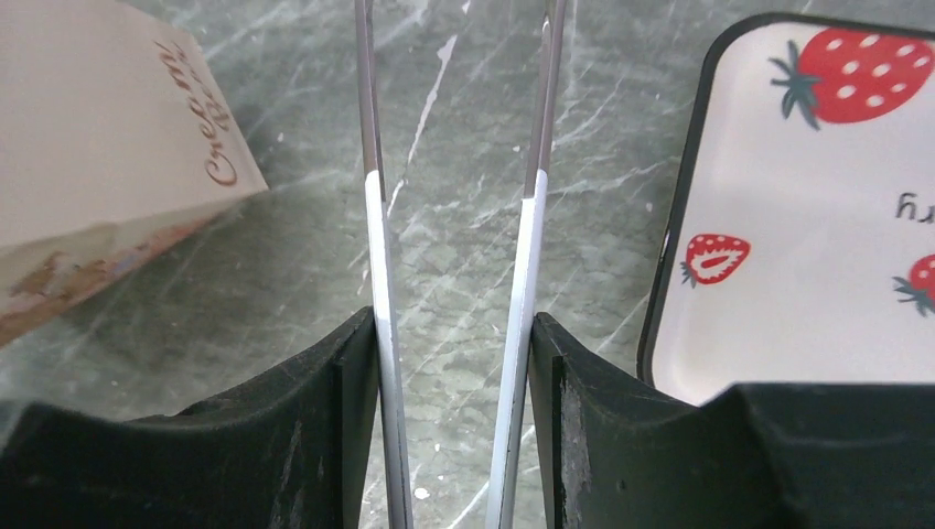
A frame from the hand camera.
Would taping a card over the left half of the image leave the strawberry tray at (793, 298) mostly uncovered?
Yes.
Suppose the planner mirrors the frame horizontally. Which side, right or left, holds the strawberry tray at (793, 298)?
Left.
